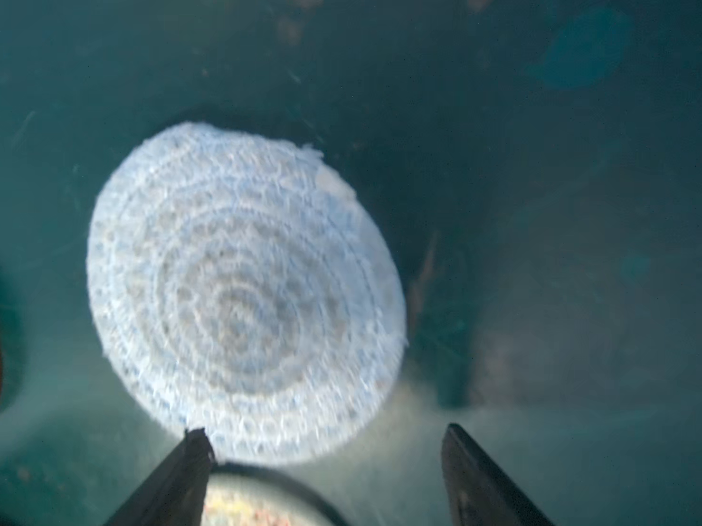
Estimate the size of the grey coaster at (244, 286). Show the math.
True size ≈ 11.0 cm
Opposite edges: (145, 141), (338, 445)
Apparent size = sqrt((338 - 145)^2 + (445 - 141)^2) = 360 px
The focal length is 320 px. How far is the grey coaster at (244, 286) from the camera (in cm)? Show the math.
Distance from the camera = focal length * true size / apparent size = 320 * 11.0 / 360 = 9.8 cm
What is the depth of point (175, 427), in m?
0.117
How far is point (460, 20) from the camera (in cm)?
7.6
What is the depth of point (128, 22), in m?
0.089
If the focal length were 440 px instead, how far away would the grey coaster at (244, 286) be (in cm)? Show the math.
Distance from the camera = focal length * true size / apparent size = 440 * 11.0 / 360 = 13.4 cm
